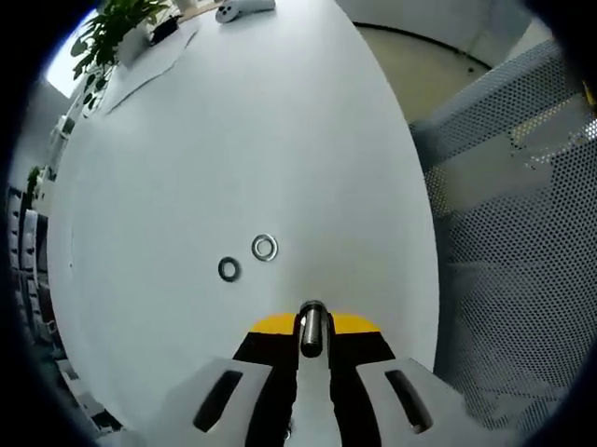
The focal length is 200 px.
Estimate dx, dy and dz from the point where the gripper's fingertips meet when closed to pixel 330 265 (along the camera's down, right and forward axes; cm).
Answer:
(-2.2, 1.7, 1.2)

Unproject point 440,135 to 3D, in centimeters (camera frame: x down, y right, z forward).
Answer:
(-8.5, 12.4, 14.1)

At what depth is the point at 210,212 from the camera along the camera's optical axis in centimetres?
14.7

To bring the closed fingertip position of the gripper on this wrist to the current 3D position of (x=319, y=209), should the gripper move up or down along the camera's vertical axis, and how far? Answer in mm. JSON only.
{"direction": "up", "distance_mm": 62}

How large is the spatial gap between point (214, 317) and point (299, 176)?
0.133 m

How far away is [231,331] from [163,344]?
94mm

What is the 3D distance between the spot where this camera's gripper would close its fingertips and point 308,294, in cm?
1.0

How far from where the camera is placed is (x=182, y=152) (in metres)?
0.159

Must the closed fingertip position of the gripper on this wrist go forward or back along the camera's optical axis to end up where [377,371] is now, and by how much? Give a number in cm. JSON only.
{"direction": "back", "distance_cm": 7.3}

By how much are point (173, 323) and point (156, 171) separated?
156 millimetres

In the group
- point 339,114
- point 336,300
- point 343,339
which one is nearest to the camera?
point 343,339

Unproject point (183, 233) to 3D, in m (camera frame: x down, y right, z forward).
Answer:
(0.006, -0.110, 0.146)

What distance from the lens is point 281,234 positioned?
141 mm

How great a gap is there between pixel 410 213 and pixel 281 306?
12.0 centimetres

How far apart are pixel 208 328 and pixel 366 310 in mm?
128

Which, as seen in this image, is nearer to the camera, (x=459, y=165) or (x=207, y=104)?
(x=459, y=165)

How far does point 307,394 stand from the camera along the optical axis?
0.120 m

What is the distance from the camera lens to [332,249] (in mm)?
138

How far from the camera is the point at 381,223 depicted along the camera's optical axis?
0.139 m

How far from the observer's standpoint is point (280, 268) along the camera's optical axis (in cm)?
13.8

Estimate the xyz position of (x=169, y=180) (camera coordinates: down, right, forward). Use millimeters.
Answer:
(-45, -139, 155)

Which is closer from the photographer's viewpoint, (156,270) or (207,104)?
(156,270)

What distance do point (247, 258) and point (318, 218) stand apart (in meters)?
0.060

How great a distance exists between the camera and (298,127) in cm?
15.4

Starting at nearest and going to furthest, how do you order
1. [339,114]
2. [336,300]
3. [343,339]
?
[343,339], [336,300], [339,114]

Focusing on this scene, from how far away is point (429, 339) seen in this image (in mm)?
122
